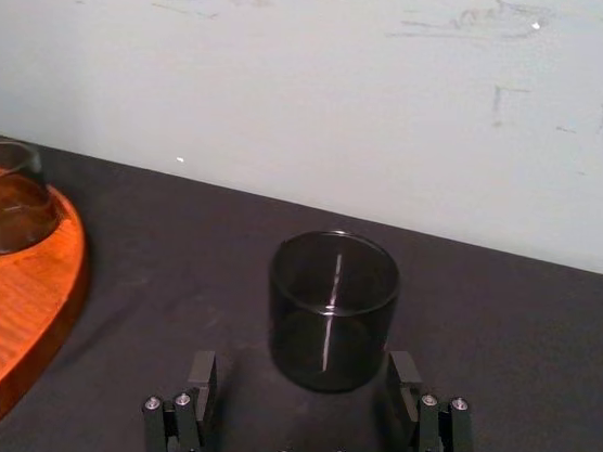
[request] Figure out whether the surface at 270,60 or the surface at 597,49 is nearer the camera.
[reply] the surface at 597,49
[request] Along the viewing direction, how far away is the surface at 142,385, in cm?
[reply] 21.8 centimetres
[request] How far does the camera sit from the surface at 199,216, in cm?
[reply] 35.8 centimetres
[request] Measure how far the surface at 199,216 and the surface at 597,49 are from each other. (in cm)
[reply] 29.6 centimetres
